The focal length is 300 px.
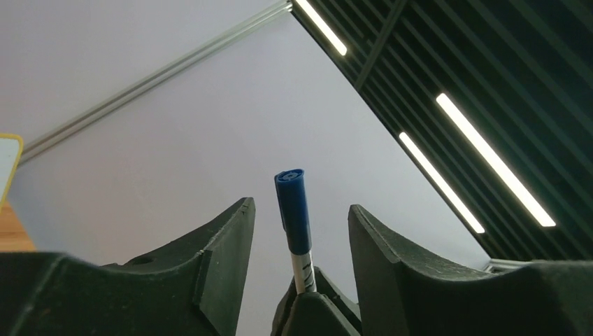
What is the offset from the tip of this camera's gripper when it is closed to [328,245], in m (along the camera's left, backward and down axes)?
(-0.073, -0.681, 0.185)

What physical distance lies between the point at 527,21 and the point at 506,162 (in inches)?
38.26

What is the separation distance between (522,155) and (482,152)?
0.906 feet

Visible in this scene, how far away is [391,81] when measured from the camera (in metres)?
2.738

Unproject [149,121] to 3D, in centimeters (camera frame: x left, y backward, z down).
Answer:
(43.9, -86.4, -14.3)

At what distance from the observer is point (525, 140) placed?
1.994m

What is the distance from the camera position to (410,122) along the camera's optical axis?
2.813 metres

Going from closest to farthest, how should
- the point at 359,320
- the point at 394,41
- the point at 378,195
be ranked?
the point at 359,320 → the point at 378,195 → the point at 394,41

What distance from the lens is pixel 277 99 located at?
91.4 centimetres

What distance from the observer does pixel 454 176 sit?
271.8 centimetres

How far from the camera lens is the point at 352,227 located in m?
0.137

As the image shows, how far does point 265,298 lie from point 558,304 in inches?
32.57

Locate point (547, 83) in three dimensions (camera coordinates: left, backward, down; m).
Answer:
(-1.408, -1.710, -0.502)

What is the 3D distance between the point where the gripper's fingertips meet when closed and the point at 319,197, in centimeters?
71.2

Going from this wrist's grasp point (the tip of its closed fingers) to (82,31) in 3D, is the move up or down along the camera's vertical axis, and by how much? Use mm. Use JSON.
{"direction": "up", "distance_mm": 315}

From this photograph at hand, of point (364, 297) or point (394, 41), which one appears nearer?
point (364, 297)

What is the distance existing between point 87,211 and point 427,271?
3.107ft

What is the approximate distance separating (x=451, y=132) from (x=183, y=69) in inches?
87.96

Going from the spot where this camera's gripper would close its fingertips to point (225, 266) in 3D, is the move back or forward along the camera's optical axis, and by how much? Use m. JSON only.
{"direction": "back", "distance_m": 0.051}

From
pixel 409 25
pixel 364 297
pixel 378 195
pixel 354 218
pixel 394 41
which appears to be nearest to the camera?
pixel 364 297

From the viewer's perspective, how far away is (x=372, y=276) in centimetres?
9.9

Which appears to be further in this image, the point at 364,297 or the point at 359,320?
the point at 359,320

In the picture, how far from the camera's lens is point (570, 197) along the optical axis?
6.412 feet

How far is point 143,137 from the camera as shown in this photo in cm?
85.3

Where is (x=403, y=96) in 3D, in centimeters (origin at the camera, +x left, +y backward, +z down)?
(-91.2, -271.1, -67.4)

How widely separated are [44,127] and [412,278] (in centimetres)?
100.5

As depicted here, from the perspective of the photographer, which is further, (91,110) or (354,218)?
(91,110)
